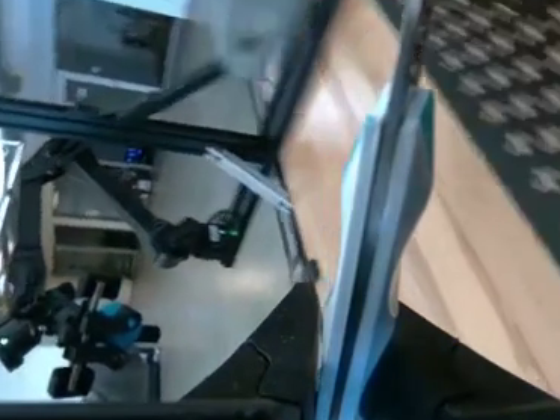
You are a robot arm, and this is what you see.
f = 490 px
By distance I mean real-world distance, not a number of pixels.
What distance is there between pixel x=364, y=302 and pixel x=156, y=29? Tell me briefly.
=> About 5748 mm apart.
From where this photo was taken, how far away is pixel x=156, y=29? Answer in a sentence.
=> Its depth is about 5300 mm.
From where this photo was taken, how far away is pixel x=344, y=120? Answer in a sentence.
=> Its depth is about 554 mm.
pixel x=86, y=123 further than 500 mm from cam
=> Yes.
Out of pixel x=74, y=121 and pixel x=364, y=302, which one is the farther away? Answer in a sentence.
=> I'd go with pixel x=74, y=121.
Is pixel x=132, y=15 less than 3000 mm from the camera?
=> No.
Find the depth of pixel x=492, y=319. Answer in a sentence.
=> Its depth is about 321 mm.
Length of the straight line joining pixel x=86, y=123 and pixel x=132, y=15? Answer in a sentence.
=> It's about 5120 mm.
